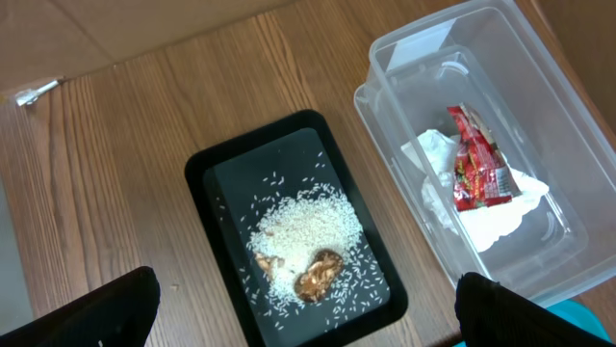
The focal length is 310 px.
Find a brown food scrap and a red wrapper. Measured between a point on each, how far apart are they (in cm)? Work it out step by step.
Brown food scrap: at (313, 283), depth ≈ 38.0 cm
Red wrapper: at (484, 184), depth ≈ 36.0 cm
Offset across the image ≈ 23.2 cm
Depth offset = 38.0 − 36.0 = 2.0 cm
Total distance = √(offset across the image² + depth offset²) = √(23.2² + 2.0²) = 23.3 cm
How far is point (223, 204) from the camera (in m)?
0.407
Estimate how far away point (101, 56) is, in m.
0.421
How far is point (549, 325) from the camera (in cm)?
6.3
